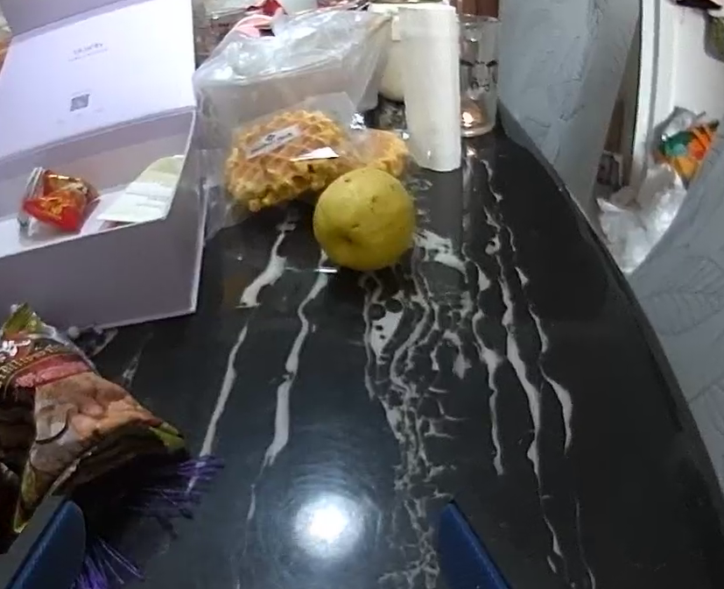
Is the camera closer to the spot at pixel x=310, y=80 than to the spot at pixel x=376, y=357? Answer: No.
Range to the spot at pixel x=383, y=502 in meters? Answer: 0.181 m.
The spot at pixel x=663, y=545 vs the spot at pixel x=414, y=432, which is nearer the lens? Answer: The spot at pixel x=663, y=545.
